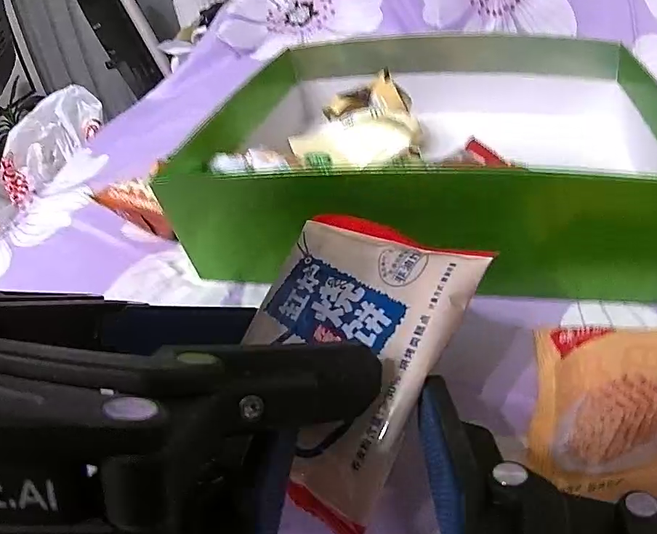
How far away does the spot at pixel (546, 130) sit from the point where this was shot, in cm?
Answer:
29.7
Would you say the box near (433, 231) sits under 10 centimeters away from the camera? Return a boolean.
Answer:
false
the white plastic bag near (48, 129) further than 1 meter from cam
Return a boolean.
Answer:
false
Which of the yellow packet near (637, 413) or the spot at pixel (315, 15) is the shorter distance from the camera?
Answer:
yellow packet near (637, 413)
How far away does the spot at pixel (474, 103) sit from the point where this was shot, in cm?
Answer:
32.5
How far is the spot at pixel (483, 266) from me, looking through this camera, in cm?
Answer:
11.9
